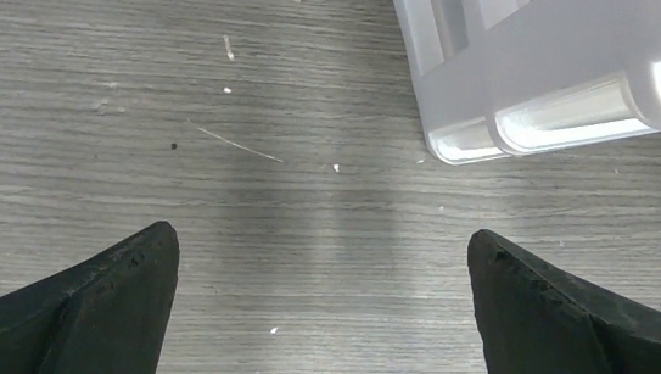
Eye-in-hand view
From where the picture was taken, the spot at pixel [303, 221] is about 22.1 centimeters away.
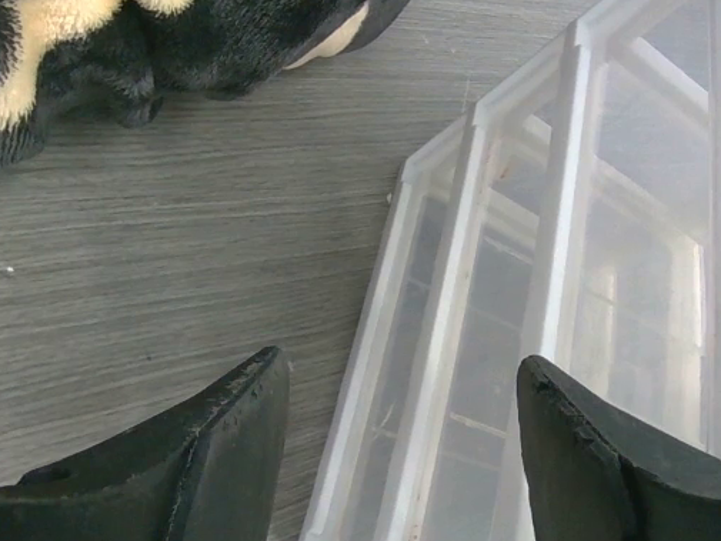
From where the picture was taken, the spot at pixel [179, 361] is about 26.9 centimeters away.
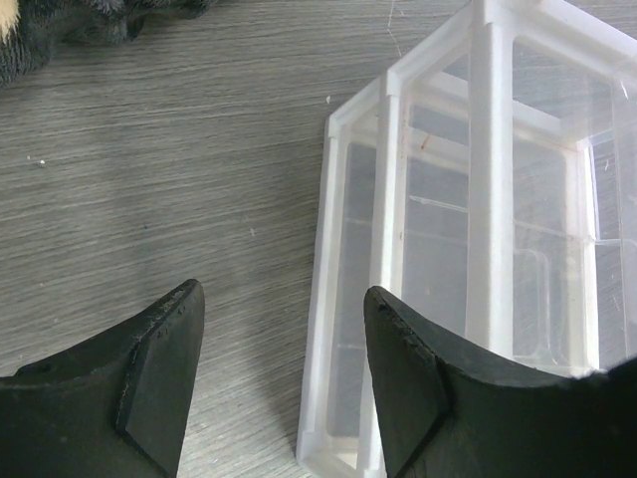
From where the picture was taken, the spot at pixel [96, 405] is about 6.3 centimeters away.
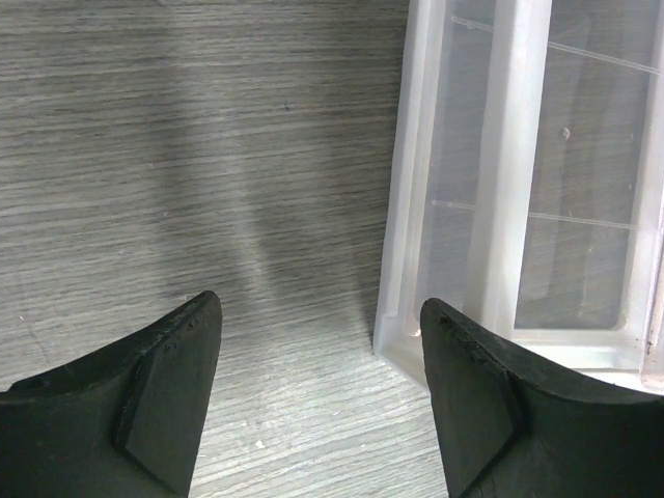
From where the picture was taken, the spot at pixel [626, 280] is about 24.7 centimeters away.
